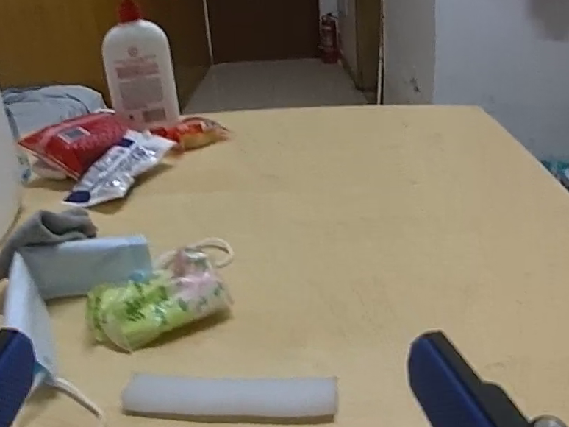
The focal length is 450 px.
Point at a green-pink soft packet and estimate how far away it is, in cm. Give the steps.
Location: (161, 303)
Endpoints: (88, 326), (219, 276)
Size in pixels = √((219 − 88)² + (326 − 276)²) = 140 px
True size ≈ 8.7 cm
Depth = focal length × true size ÷ size in pixels = 450 × 8.7 ÷ 140 = 28.0 cm
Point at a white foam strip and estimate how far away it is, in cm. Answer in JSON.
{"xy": [231, 397], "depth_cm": 21.0}
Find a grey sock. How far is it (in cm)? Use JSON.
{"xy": [51, 230], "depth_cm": 28.4}
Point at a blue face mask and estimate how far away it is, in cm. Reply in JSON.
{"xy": [80, 266], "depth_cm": 29.1}
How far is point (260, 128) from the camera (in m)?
0.54
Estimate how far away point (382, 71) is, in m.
2.28
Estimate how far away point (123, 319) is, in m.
0.26
